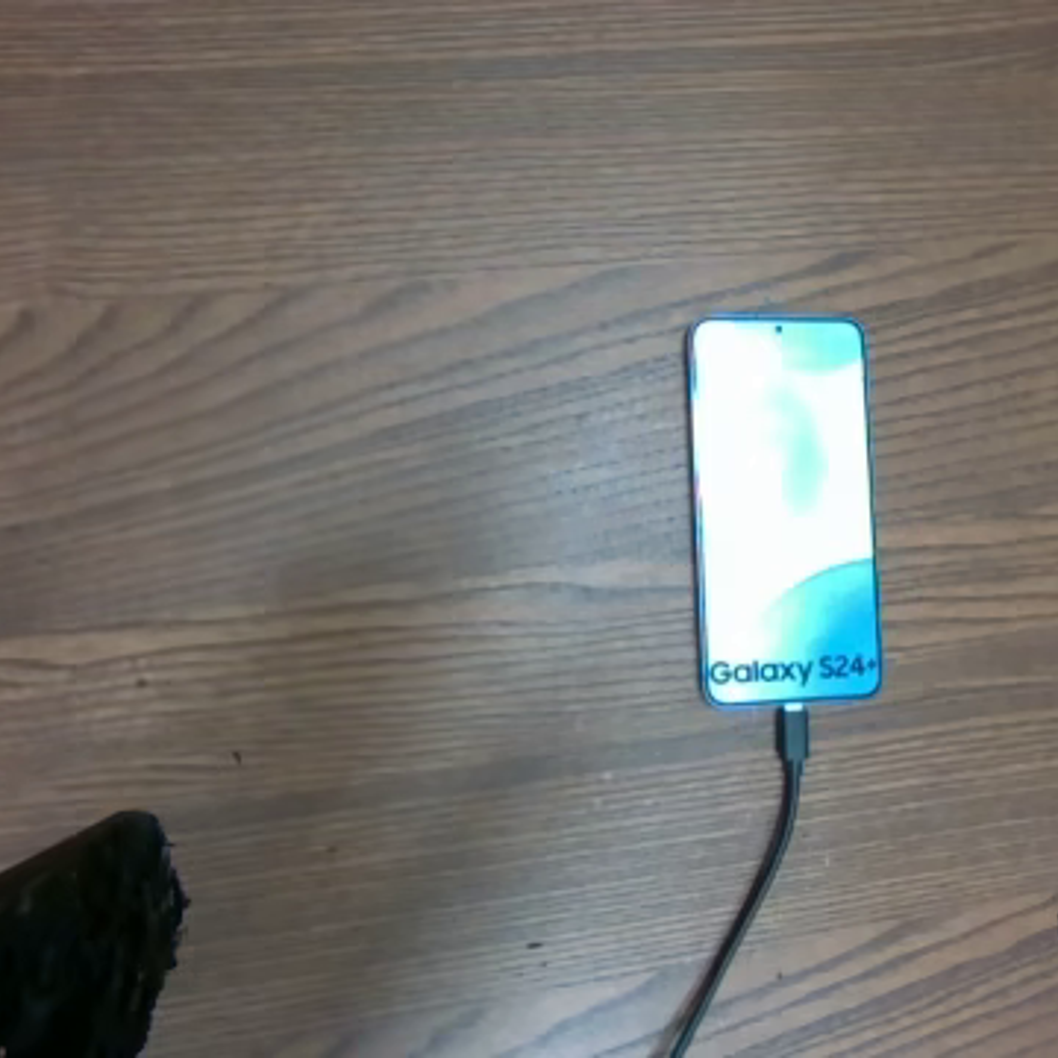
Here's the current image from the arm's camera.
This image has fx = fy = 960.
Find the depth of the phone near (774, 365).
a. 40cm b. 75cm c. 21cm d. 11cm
a
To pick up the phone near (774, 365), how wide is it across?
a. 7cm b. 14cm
a
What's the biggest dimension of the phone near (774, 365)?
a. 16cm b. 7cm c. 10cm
a
